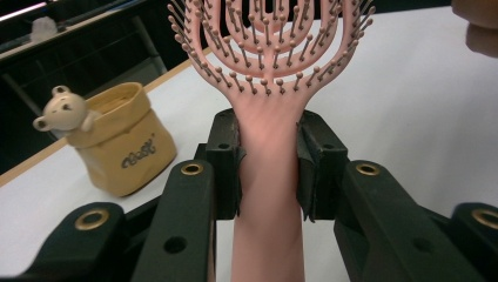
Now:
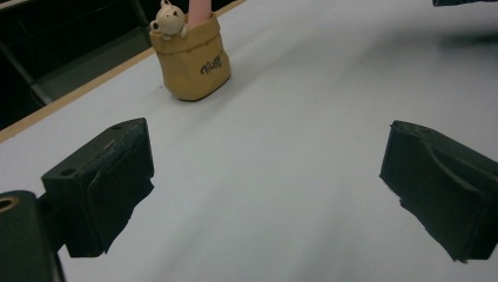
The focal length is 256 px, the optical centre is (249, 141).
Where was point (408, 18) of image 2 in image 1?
[409, 67]
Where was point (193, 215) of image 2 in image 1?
out of view
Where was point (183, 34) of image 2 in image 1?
[86, 128]
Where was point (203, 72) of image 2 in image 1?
[126, 165]
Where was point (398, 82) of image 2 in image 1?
hidden
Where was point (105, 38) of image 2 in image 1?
[116, 70]
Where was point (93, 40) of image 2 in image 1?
[105, 73]
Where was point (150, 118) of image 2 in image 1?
hidden
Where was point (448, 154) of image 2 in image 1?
on the gripper
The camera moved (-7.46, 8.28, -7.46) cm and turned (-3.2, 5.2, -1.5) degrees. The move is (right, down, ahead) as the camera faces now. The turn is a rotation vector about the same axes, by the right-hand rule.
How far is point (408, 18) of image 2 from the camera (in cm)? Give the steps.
In image 1: (409, 67)
Lens distortion: small
With the camera's turn undone = (409, 67) rotated by (3.2, -5.2, 1.5) degrees = (383, 59)
Parallax in y = 59 − 18 = 41 px
Pixels from centre = 59 − 141 = -82 px
Depth = (focal length × move down − pixels from centre × move ahead) ÷ parallax = (256 × 8.28 − (-82) × (-7.46)) ÷ 41 = (2119.68 − 611.72) ÷ 41 = 1507.96 ÷ 41 = 36.8 cm
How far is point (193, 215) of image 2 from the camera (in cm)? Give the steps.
In image 1: out of view, so can't triangulate
Depth ≈ 18.3 cm
